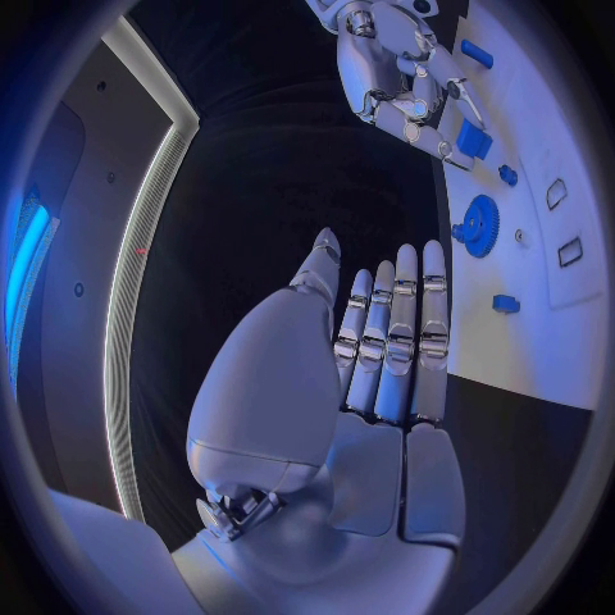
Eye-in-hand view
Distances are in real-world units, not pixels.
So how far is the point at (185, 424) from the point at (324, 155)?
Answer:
~42.6 in
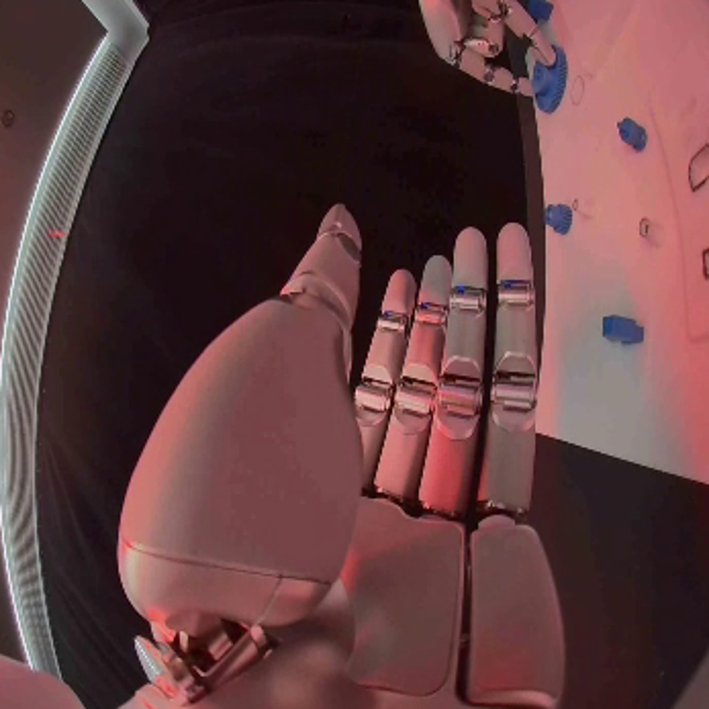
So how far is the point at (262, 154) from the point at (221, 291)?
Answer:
~10.9 in
